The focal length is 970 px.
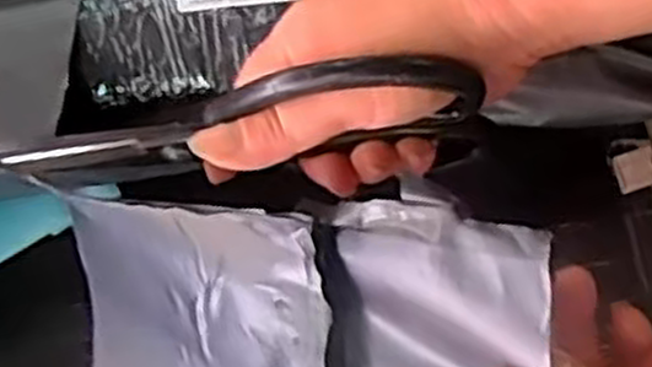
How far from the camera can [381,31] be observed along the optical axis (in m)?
0.337

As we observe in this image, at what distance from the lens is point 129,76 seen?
0.446 metres

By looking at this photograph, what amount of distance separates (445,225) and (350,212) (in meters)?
0.038

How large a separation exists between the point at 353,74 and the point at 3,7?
21.1 centimetres

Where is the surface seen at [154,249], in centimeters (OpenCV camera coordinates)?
(-6.5, 2.6, 38.9)

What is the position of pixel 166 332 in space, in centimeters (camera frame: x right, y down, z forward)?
(-6.1, 5.8, 39.1)

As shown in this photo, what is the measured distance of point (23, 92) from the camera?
436mm

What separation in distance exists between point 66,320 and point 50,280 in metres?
0.023

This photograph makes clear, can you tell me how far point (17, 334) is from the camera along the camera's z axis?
19.90 inches

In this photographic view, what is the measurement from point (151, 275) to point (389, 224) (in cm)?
11.6

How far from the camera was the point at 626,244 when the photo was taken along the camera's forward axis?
1.510 feet

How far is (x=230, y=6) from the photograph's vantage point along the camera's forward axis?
1.442 feet

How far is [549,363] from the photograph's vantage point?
29.1cm

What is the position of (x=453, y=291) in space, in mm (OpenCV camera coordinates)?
(41, 35, 309)

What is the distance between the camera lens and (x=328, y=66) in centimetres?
33.6

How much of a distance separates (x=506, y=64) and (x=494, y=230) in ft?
0.275

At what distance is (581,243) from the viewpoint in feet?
1.525

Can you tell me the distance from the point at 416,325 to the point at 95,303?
149mm
